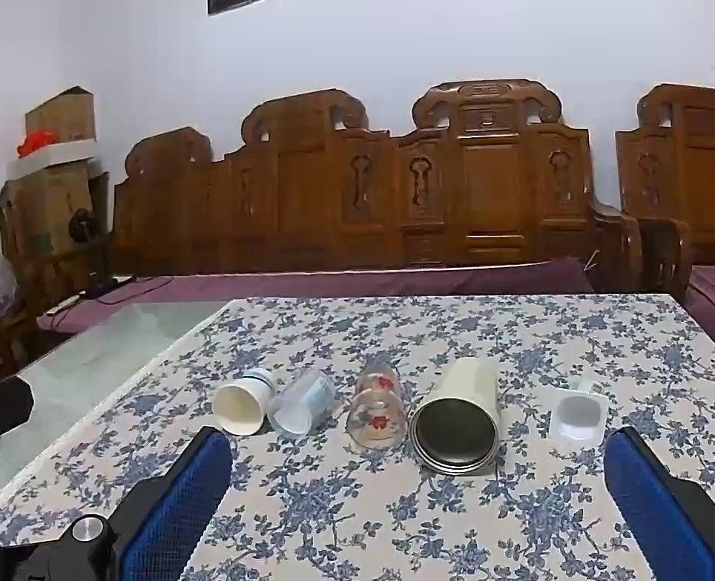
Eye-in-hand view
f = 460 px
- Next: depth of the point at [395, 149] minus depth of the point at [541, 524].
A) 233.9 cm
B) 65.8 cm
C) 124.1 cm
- C) 124.1 cm
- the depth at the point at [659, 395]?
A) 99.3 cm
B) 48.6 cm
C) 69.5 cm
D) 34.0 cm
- B) 48.6 cm
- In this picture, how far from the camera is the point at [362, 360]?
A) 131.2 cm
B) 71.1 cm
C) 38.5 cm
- B) 71.1 cm
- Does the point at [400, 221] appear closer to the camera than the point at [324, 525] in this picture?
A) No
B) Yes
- A) No
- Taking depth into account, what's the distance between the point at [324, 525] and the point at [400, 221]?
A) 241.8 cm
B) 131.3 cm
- B) 131.3 cm
